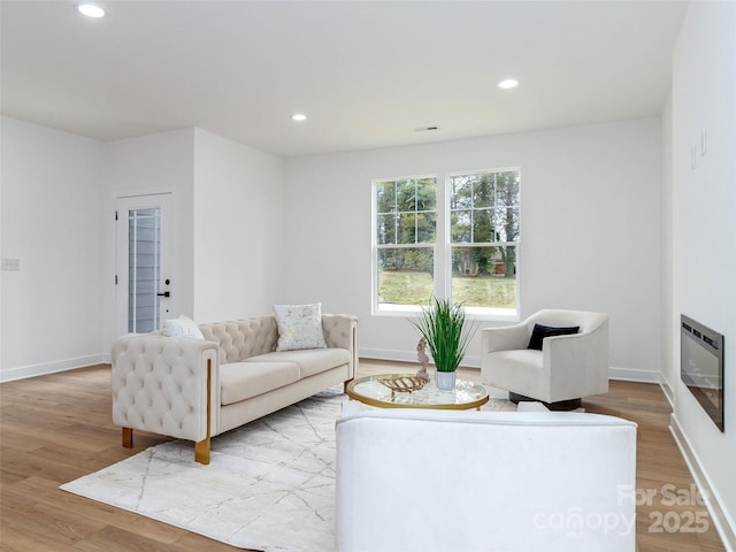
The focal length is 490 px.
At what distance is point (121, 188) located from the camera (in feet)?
19.4

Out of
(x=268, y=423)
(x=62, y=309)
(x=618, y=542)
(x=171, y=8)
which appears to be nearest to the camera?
(x=618, y=542)

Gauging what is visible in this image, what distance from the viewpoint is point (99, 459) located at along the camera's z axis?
2.96 meters

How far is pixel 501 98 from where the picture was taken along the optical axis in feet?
14.5

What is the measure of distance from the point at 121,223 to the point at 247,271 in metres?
1.61

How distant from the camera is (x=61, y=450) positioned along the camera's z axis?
311cm

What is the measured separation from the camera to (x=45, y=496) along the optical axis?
8.13ft

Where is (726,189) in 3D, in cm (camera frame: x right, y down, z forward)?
(153, -37, 207)

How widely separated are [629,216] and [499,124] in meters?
1.68

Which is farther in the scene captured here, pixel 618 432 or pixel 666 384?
pixel 666 384

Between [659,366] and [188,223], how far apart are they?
5224mm

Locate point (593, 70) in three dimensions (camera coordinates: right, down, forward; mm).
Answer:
(1779, -1616, 3824)

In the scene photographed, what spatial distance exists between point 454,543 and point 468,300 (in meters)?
4.85

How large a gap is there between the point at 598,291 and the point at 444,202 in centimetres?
202

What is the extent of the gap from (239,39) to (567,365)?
134 inches

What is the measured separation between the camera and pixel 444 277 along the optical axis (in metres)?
5.97

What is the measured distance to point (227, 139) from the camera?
5.85 m

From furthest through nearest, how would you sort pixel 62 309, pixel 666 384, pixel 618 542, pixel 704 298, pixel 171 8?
1. pixel 62 309
2. pixel 666 384
3. pixel 171 8
4. pixel 704 298
5. pixel 618 542

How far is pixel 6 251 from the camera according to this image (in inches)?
197

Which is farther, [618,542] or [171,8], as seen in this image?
[171,8]

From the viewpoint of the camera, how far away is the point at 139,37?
3320 millimetres

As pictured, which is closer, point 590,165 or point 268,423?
point 268,423

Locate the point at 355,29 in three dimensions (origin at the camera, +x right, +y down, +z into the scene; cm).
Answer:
(-8, -162, 319)
